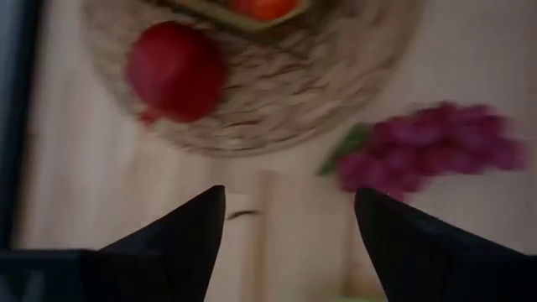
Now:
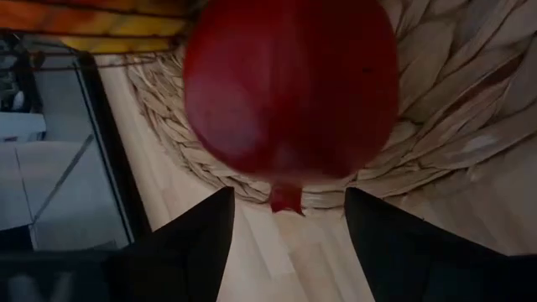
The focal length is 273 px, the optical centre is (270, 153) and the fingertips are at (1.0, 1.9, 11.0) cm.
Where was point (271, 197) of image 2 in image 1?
[144, 112]
